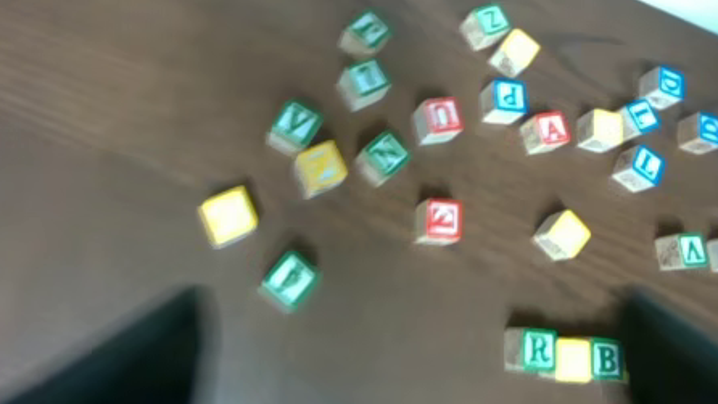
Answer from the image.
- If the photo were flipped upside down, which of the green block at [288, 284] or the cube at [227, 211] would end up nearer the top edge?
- The green block.
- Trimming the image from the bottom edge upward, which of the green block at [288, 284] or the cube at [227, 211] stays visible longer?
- The cube.
